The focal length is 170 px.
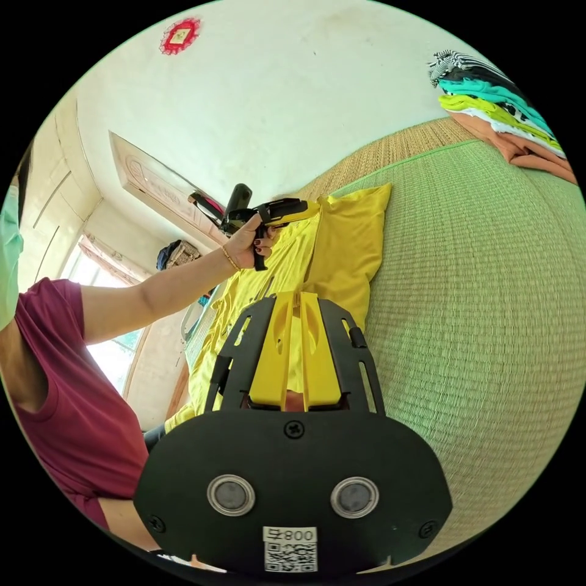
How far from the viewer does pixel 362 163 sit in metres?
0.419

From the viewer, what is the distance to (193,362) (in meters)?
0.662

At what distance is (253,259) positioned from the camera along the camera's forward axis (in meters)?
0.314

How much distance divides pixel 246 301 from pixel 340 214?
0.370m

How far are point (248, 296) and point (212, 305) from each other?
331 mm

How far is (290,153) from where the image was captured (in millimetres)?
623

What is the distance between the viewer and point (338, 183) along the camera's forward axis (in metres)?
0.474

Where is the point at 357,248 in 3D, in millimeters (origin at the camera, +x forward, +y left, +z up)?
(250, -96, 77)

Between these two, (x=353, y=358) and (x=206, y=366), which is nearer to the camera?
(x=353, y=358)

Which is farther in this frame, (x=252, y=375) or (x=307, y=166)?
(x=307, y=166)

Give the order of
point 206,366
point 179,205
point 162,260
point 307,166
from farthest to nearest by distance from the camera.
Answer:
point 162,260, point 179,205, point 307,166, point 206,366

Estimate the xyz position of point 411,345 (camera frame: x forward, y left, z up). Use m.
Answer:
(0.142, -0.113, -0.047)

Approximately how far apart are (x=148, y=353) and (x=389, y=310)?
3.831m

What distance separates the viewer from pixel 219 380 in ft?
0.213

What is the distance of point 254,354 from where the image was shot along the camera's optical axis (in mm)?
74

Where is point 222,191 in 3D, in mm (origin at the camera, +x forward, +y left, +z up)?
(1025, 529, 758)

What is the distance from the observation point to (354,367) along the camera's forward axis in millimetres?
69

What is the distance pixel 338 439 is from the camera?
0.041 meters

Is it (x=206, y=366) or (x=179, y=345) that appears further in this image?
(x=179, y=345)

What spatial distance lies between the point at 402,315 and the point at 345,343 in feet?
0.413

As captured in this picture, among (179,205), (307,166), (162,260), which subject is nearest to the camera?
(307,166)

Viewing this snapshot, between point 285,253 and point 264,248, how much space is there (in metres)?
0.181

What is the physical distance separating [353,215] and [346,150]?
0.496 metres
